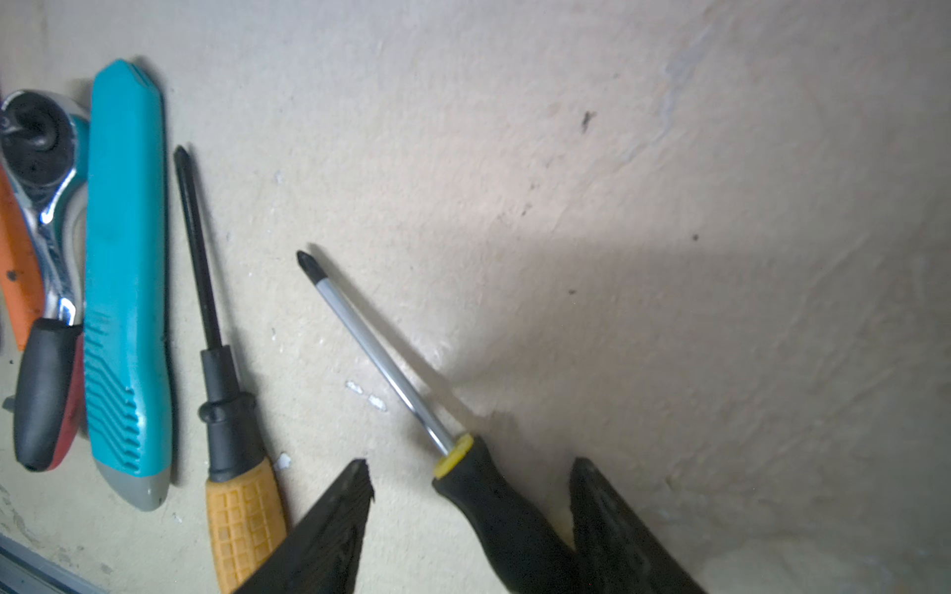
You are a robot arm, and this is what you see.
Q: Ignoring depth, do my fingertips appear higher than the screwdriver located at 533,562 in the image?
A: yes
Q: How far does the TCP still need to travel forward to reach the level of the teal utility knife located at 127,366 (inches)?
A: 1.5 inches
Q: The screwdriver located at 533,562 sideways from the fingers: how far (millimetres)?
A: right 17 millimetres
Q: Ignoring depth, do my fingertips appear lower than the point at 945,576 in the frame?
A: no
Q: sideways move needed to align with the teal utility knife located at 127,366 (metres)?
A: left 0.126 metres
